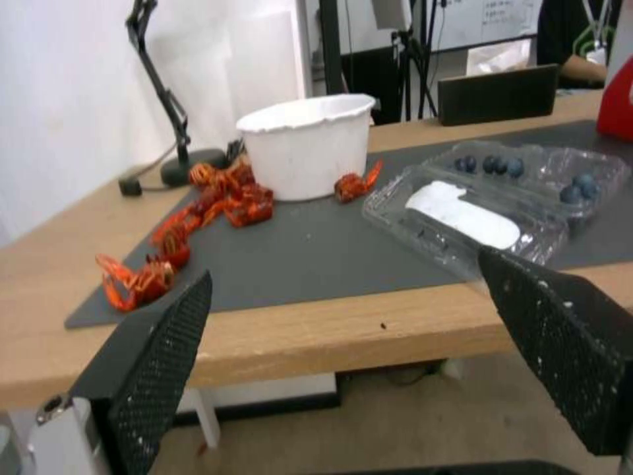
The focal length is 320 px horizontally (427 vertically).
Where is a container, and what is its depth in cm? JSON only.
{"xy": [304, 142], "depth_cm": 44.2}
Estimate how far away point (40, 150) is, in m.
0.860
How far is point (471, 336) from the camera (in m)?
0.244
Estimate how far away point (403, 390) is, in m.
1.229
